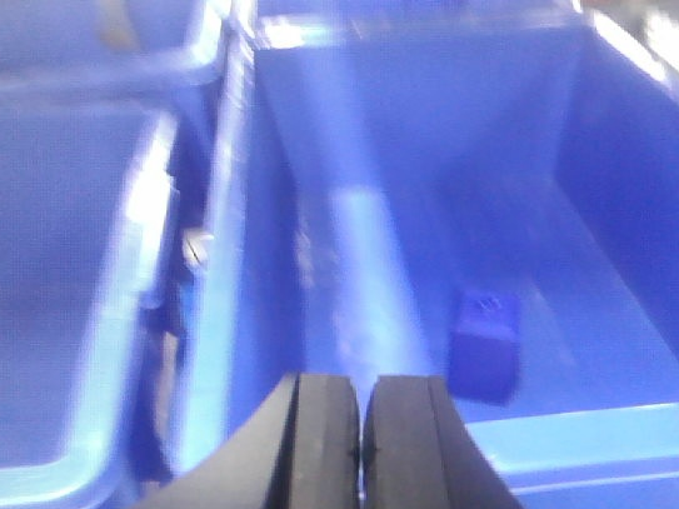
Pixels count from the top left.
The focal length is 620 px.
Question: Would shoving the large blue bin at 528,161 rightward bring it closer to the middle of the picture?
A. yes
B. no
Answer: B. no

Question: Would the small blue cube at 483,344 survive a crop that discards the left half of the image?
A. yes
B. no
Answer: A. yes

